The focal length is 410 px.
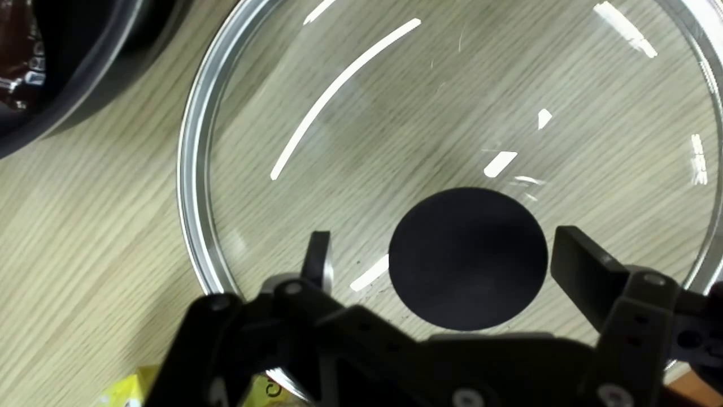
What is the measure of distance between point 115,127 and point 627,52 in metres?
0.257

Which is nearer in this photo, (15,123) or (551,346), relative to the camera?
(551,346)

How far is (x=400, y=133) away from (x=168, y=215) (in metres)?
0.138

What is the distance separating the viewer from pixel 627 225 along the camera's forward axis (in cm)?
20.9

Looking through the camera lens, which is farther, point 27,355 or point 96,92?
point 27,355

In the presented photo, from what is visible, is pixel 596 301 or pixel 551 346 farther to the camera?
pixel 596 301

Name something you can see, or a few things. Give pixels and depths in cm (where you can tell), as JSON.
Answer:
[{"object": "black knob", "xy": [467, 259], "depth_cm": 15.0}, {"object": "glass lid", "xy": [452, 124]}]

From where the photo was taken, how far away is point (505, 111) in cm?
20.0

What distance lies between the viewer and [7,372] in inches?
10.95

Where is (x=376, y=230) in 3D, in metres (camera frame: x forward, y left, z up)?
(0.224, -0.006, -0.017)

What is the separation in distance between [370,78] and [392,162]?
0.141ft

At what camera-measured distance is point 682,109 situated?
0.192 m

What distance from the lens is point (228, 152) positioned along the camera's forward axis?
219 millimetres

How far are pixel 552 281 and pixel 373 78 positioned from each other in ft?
0.471

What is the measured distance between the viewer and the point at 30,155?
0.759ft

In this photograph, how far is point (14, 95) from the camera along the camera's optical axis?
0.202 meters

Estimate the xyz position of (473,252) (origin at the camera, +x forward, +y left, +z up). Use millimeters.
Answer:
(149, -39, -19)

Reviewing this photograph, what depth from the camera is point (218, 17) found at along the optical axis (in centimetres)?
20.1
